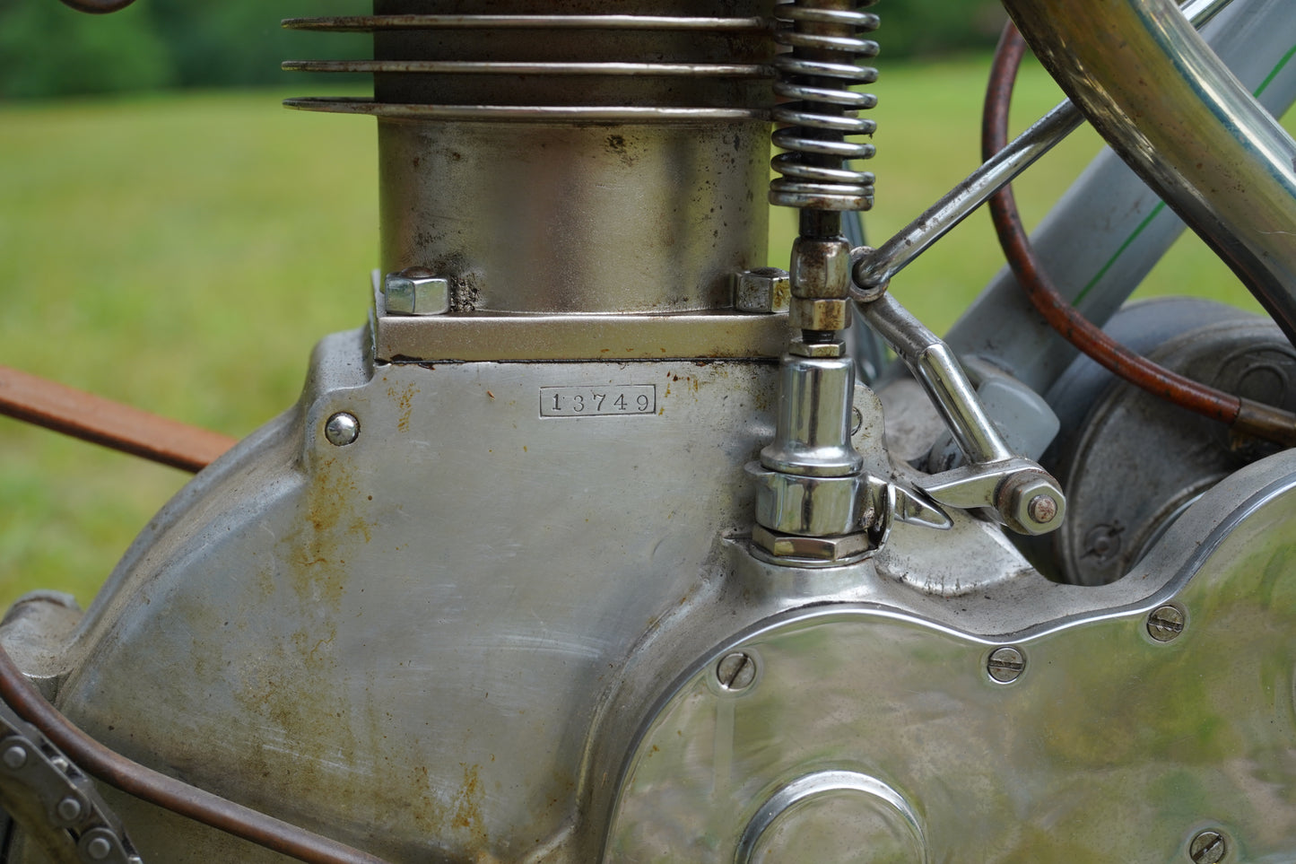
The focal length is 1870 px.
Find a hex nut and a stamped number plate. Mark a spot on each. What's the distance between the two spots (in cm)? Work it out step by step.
Hex nut: pixel (812, 545), depth ≈ 46.3 cm
Stamped number plate: pixel (599, 400), depth ≈ 46.9 cm
Offset in the image plane ≈ 6.4 cm
Depth offset = 46.9 - 46.3 = 0.6 cm
Distance = √(offset in the image plane² + depth offset²) = √(6.4² + 0.6²) = 6.4 cm
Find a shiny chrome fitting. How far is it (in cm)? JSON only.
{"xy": [814, 419], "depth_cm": 45.9}
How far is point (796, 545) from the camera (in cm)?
46.3
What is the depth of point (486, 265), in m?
0.478
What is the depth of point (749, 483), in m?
0.480
